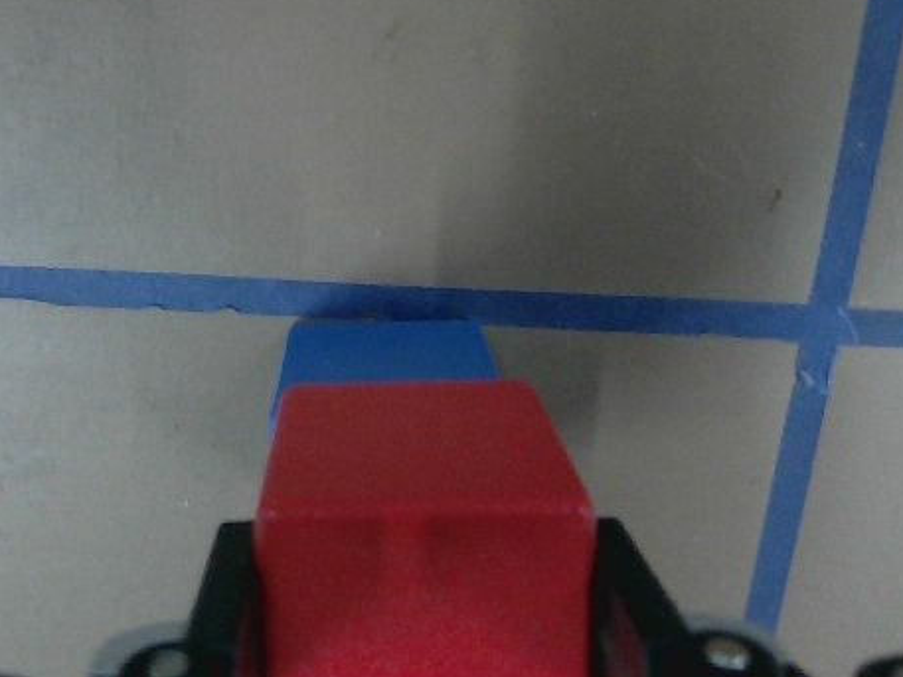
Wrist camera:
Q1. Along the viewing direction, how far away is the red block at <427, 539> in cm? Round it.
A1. 14 cm

